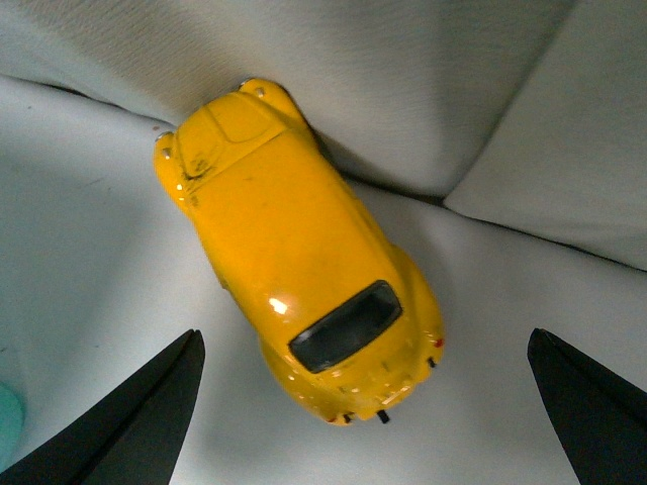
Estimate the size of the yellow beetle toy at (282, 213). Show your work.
Physical size ≈ 9.1 cm
Endpoints: (215, 100), (395, 404)
Size in pixels = √((395 - 215)² + (404 - 100)²) = 353 px
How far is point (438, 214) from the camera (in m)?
0.14
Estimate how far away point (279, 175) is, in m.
0.10
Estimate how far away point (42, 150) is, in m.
0.16
